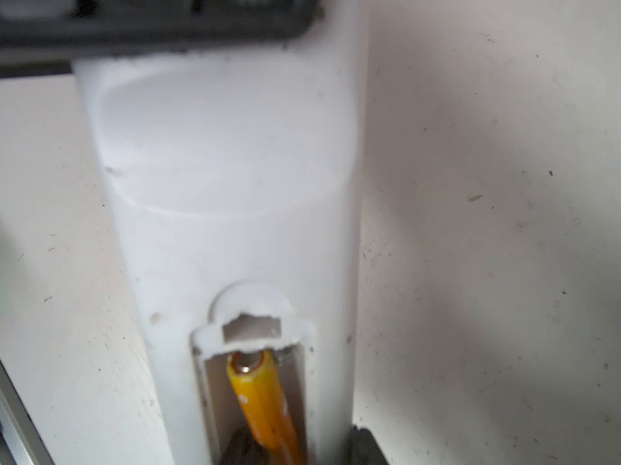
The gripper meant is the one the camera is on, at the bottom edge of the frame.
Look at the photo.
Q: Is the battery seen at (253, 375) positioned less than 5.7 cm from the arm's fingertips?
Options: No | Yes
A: Yes
